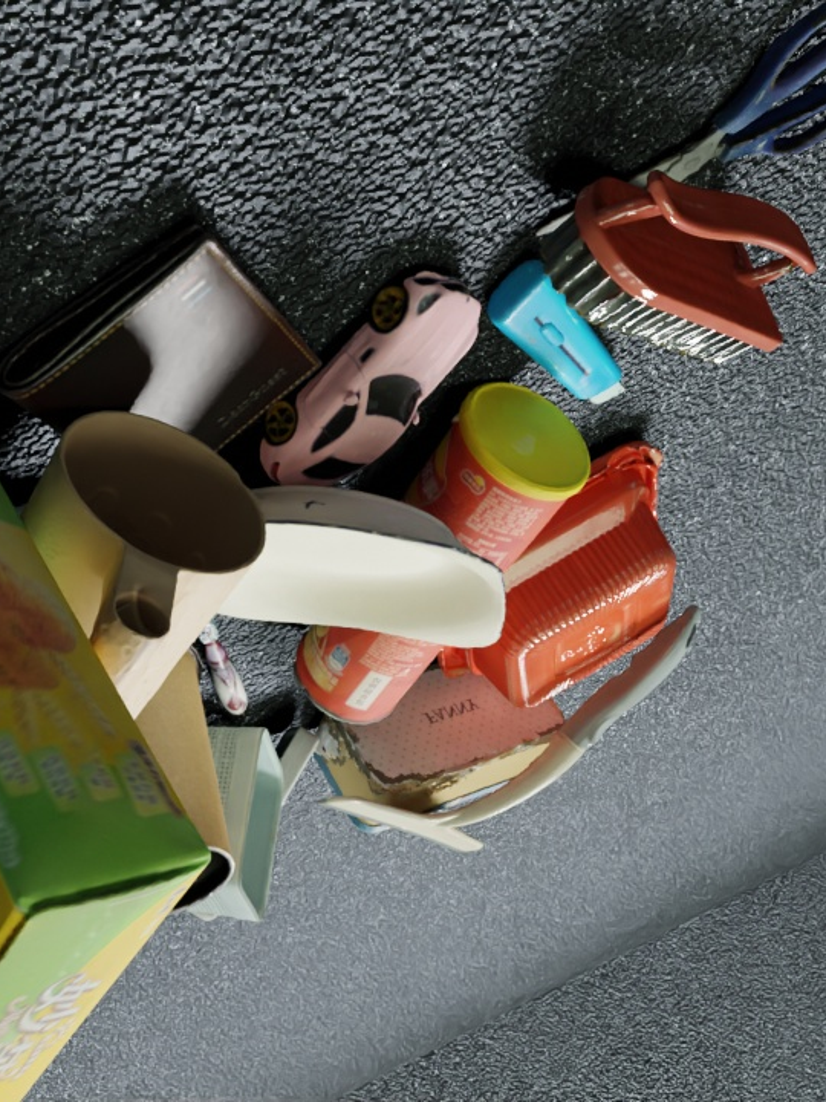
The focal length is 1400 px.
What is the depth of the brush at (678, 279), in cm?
60.4
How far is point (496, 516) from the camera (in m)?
0.716
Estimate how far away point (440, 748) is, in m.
0.944
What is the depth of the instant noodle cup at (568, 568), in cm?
87.4
